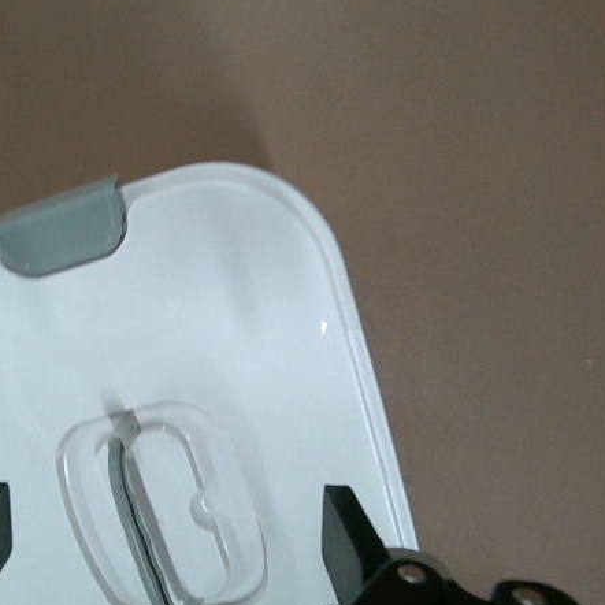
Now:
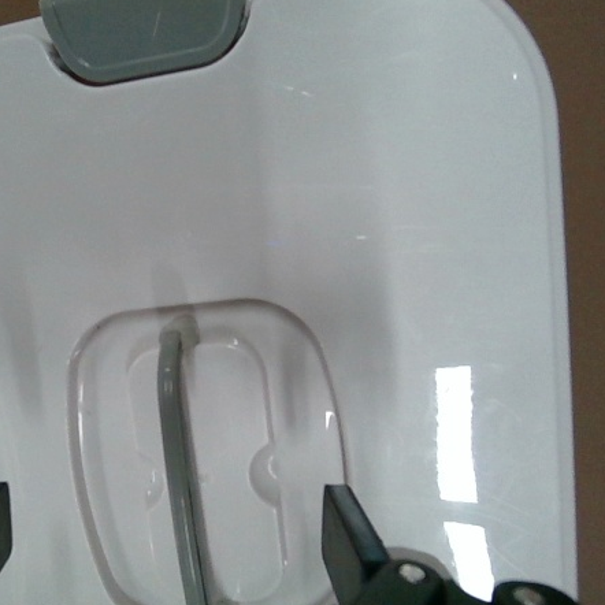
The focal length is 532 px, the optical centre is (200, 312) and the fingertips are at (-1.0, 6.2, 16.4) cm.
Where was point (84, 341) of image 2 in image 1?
[63, 441]
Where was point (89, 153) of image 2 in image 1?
[41, 320]
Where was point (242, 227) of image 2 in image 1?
[152, 356]
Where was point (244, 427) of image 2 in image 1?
[180, 483]
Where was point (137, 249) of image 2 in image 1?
[86, 378]
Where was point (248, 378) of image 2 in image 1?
[176, 451]
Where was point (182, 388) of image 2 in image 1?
[133, 462]
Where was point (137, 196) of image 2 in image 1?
[79, 343]
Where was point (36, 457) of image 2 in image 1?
[42, 519]
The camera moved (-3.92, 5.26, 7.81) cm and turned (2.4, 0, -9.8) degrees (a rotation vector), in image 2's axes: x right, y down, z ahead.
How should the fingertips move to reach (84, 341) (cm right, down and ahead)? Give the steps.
In image 1: (63, 441)
Lens distortion: small
Without the rotation = (63, 441) rotated by (-2.4, 0, 9.8) degrees = (40, 439)
Parallax in y = 439 - 341 = 98 px
Pixels from centre = 439 - 312 = 127 px
Depth = (focal length * move down - pixels from centre * move ahead) / parallax = (532 * 5.26 - 127 * 7.81) / 98 = (2798.32 - 991.87) / 98 = 1806.45 / 98 = 18.4 cm
Right of the camera = (x - centre x) * depth / focal length = (84 - 200) * 18.4 / 532 = -4.0 cm
Down from the camera = (y - centre y) * depth / focal length = (341 - 312) * 18.4 / 532 = 1.0 cm
Offset = (right, down, depth) - fingertips = (-4.0, 1.0, 18.4) - (-1.0, 6.2, 16.4) = (-3.0, -5.2, 2.0) cm
Between the fingers? no
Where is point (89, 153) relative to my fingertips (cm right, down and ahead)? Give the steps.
In image 1: (41, 320)
Lens distortion: small
Without the rotation = (41, 320) rotated by (-2.4, 0, 9.8) degrees = (40, 315)
Parallax in y = 315 - 153 = 162 px
Pixels from centre = 315 - 312 = 3 px
Depth = (focal length * move down - pixels from centre * move ahead) / parallax = (532 * 5.26 - 3 * 7.81) / 162 = (2798.32 - 23.43) / 162 = 2774.89 / 162 = 17.1 cm
Right of the camera = (x - centre x) * depth / focal length = (89 - 200) * 17.1 / 532 = -3.6 cm
Down from the camera = (y - centre y) * depth / focal length = (153 - 312) * 17.1 / 532 = -5.1 cm
Offset = (right, down, depth) - fingertips = (-3.6, -5.1, 17.1) - (-1.0, 6.2, 16.4) = (-2.6, -11.3, 0.7) cm
Between the fingers? no
